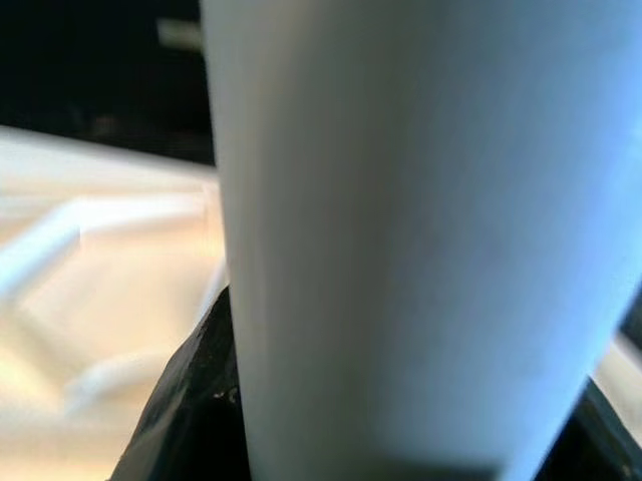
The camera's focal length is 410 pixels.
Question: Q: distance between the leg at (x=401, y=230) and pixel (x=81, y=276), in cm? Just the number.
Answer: 26.6

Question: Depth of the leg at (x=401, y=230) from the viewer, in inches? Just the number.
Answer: 2.0

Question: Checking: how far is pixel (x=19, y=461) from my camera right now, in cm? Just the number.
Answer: 13.7

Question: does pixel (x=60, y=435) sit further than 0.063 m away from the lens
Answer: yes

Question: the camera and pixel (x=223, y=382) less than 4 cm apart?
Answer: no

